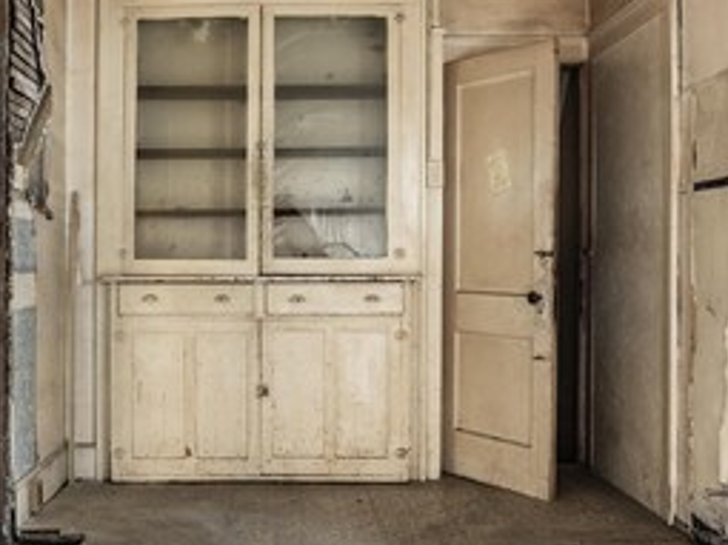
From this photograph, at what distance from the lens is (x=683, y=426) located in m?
3.53

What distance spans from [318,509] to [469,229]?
1.56m

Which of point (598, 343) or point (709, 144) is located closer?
point (709, 144)

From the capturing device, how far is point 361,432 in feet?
14.2

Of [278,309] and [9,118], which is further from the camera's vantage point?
[278,309]

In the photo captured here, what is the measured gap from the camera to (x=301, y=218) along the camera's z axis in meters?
4.43

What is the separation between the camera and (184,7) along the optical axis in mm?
4311

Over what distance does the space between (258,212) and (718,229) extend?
6.93 ft

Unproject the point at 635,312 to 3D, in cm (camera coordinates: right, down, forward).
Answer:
(124, 18, 402)

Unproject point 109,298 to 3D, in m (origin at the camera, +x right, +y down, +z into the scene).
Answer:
(-1.28, 0.13, 4.30)

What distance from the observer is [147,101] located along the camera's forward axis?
174 inches

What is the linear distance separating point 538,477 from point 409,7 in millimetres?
2365

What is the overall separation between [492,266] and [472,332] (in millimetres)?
362

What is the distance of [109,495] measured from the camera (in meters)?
4.03

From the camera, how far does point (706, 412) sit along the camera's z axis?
10.9 feet

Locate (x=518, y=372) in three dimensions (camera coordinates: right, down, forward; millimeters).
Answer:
(722, 472, 4130)

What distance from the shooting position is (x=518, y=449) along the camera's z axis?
4129mm

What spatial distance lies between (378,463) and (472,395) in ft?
1.91

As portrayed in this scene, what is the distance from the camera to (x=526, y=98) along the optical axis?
160 inches

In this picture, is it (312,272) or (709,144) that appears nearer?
(709,144)

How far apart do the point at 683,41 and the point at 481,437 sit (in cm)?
205
